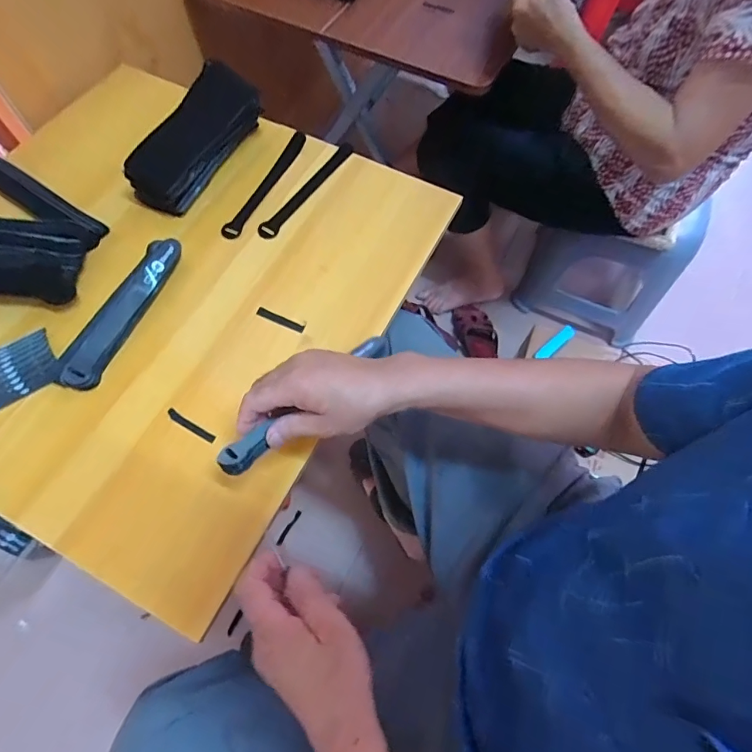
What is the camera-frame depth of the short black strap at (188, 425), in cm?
47.6
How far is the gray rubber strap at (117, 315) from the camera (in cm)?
51.1
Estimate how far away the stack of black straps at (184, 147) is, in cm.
58.6
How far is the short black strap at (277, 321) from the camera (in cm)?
53.5
